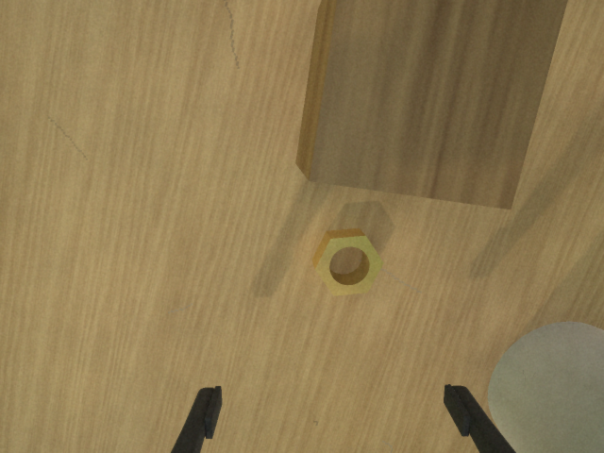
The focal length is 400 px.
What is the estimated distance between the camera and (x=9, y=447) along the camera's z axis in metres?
0.144

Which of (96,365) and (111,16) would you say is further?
(96,365)

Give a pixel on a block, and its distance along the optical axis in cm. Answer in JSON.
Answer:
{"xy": [427, 95], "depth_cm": 8.1}

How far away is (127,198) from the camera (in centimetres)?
12.6

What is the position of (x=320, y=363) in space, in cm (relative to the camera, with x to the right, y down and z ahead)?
(0.7, 5.0, 14.6)

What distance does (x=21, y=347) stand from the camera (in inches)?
5.32

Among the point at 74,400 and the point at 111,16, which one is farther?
the point at 74,400

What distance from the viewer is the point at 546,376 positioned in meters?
0.128

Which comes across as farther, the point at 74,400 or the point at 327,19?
the point at 74,400

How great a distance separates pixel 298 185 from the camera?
0.130 metres

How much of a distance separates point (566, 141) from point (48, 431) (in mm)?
207

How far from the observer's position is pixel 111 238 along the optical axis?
0.129 meters

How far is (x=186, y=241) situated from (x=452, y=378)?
0.111 metres

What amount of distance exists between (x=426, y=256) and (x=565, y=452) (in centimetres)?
6.6

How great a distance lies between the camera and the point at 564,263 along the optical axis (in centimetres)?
14.4

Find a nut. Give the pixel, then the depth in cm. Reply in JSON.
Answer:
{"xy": [358, 276], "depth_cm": 13.2}

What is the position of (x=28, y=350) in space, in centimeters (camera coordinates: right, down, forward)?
(-9.3, 4.2, 13.6)

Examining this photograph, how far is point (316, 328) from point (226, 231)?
0.047m

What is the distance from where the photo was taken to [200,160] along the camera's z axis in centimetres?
12.5
